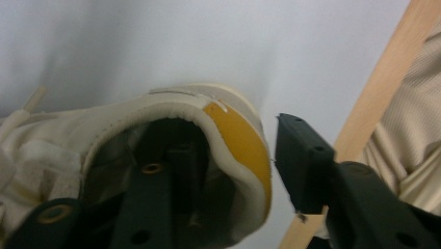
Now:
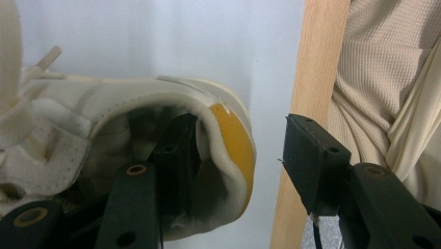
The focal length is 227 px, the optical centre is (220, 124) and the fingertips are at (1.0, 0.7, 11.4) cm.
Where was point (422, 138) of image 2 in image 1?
[436, 196]
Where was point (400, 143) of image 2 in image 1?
[412, 195]
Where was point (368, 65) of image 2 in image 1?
[408, 110]
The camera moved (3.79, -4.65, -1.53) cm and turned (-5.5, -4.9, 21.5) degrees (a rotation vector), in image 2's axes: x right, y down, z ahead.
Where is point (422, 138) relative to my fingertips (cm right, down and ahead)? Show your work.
Match in image 1: (436, 196)
Lens distortion: small
Without the rotation = (436, 196) rotated by (5.5, 4.9, -21.5) degrees = (483, 85)
Shift in x = 483 - 422 = 61 px
Pixels from centre = 483 - 220 = 263 px
Depth = (focal length * move right - pixels from centre * move ahead) / shift = (227 * 3.79 - 263 * (-1.53)) / 61 = (860.33 - (-402.39)) / 61 = 1262.72 / 61 = 20.7 cm
Right of the camera ≈ 18.7 cm
Down from the camera ≈ 1.3 cm
From the fingertips = (right, down, depth) - fingertips = (18.7, 1.3, 20.7) - (1.0, 0.7, 11.4) = (17.7, 0.6, 9.3) cm
Between the fingers? no
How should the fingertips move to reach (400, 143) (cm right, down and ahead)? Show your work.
Match in image 1: (412, 195)
Lens distortion: small
Without the rotation = (412, 195) rotated by (5.5, 4.9, -21.5) degrees = (455, 93)
Shift in x = 455 - 400 = 55 px
Pixels from centre = 455 - 220 = 235 px
Depth = (focal length * move right - pixels from centre * move ahead) / shift = (227 * 3.79 - 235 * (-1.53)) / 55 = (860.33 - (-359.55)) / 55 = 1219.88 / 55 = 22.2 cm
Right of the camera ≈ 17.9 cm
Down from the camera ≈ 1.9 cm
From the fingertips = (right, down, depth) - fingertips = (17.9, 1.9, 22.2) - (1.0, 0.7, 11.4) = (16.9, 1.2, 10.8) cm
Between the fingers? no
